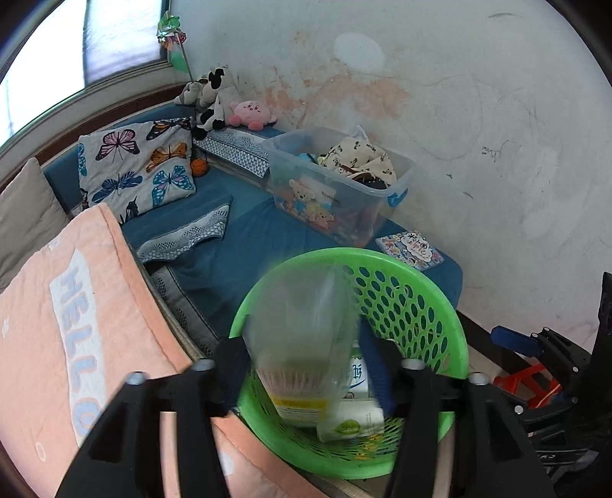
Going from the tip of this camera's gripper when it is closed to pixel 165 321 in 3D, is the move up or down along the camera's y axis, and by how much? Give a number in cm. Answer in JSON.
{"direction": "down", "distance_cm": 3.3}

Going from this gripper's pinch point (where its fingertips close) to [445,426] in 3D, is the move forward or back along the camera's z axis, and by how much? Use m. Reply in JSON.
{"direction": "forward", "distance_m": 0.028}

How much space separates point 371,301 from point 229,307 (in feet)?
1.21

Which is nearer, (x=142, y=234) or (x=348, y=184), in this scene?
(x=348, y=184)

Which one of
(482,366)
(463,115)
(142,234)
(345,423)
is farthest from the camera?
(482,366)

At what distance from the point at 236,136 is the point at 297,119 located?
0.906 ft

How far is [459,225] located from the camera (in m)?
0.69

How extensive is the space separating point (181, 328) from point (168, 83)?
1.97m

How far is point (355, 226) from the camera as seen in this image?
65.5 centimetres

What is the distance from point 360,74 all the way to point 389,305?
2.474 feet

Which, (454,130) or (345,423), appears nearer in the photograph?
(345,423)

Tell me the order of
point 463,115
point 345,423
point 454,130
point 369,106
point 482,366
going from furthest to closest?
1. point 482,366
2. point 369,106
3. point 454,130
4. point 463,115
5. point 345,423

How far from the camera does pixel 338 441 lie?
23.8 centimetres

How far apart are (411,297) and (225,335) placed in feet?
1.38

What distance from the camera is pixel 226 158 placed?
93.0 centimetres

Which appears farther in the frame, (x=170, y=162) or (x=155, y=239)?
(x=170, y=162)

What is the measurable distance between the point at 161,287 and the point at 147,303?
41.5 cm

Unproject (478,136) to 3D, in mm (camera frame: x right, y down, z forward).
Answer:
(515, -370, 485)

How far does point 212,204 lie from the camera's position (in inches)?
33.29

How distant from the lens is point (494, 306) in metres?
0.73

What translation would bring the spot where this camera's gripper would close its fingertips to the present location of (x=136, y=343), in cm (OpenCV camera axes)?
(-18.3, 5.5, 6.5)

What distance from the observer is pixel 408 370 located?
0.236 ft

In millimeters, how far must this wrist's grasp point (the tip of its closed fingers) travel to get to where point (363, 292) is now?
235

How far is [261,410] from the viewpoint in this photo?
181 mm

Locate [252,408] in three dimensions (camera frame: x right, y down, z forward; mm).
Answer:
(-47, 130, 174)

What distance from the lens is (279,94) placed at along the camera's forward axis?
85.2 cm

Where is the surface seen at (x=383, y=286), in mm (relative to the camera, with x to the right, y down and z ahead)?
(113, 37, 325)
